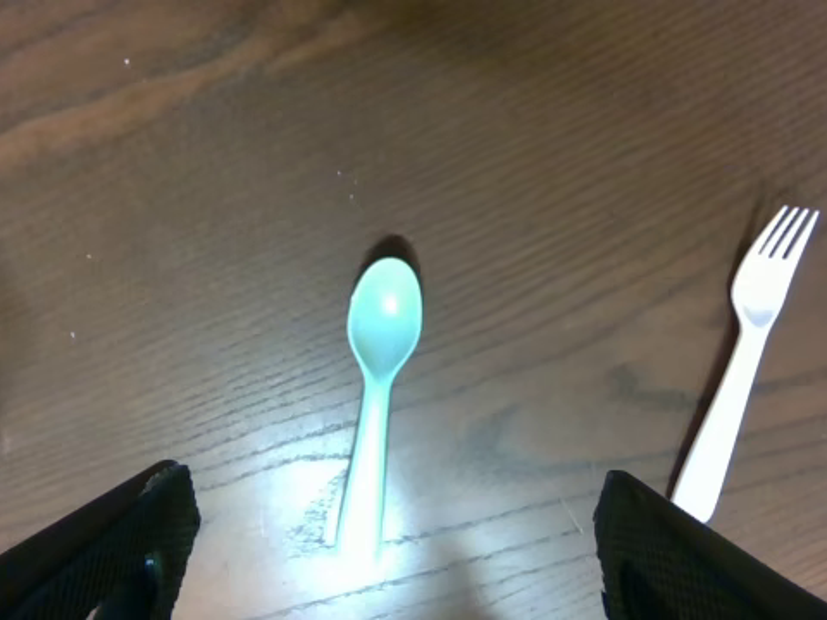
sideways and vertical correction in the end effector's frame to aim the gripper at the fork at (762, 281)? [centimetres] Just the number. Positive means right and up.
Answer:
[16.8, -2.2]
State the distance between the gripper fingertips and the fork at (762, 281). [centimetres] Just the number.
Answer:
23.5
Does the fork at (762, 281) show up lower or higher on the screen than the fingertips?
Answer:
higher
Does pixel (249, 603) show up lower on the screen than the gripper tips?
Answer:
yes
